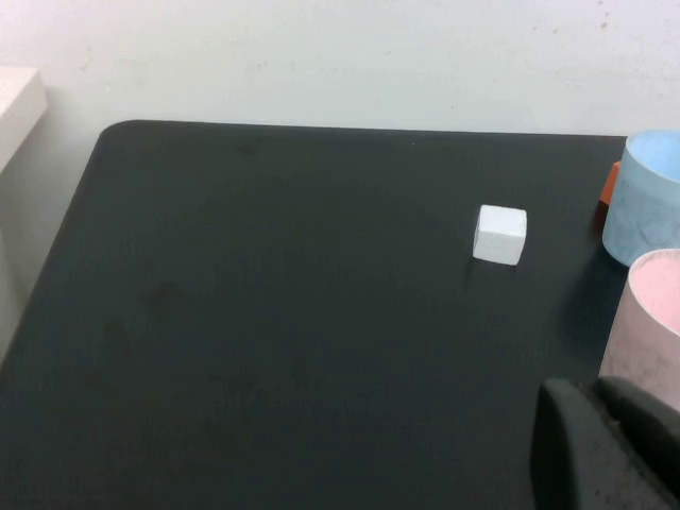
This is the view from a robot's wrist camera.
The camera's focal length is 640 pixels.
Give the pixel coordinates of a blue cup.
<645, 196>
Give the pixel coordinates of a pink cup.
<650, 330>
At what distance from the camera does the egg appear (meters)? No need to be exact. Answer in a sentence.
I don't see any egg in this image.
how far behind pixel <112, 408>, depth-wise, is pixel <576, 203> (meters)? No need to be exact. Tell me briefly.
Around 0.19 m deeper.
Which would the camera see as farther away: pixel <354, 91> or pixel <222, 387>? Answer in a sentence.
The farther one is pixel <354, 91>.
